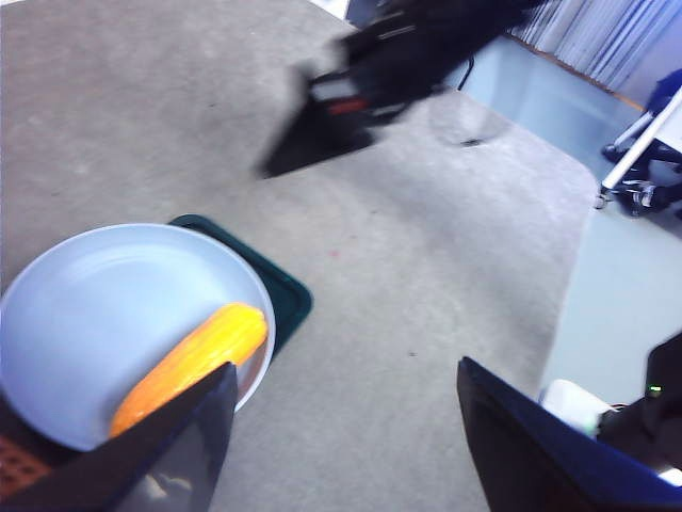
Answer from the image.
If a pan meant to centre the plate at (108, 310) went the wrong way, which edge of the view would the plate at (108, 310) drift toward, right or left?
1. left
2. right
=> 1. left
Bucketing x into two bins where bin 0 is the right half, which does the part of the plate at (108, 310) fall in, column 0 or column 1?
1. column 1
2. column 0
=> 1. column 1
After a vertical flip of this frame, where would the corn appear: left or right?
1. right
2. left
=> 2. left
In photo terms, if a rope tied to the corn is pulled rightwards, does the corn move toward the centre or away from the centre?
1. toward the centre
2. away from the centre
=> 1. toward the centre
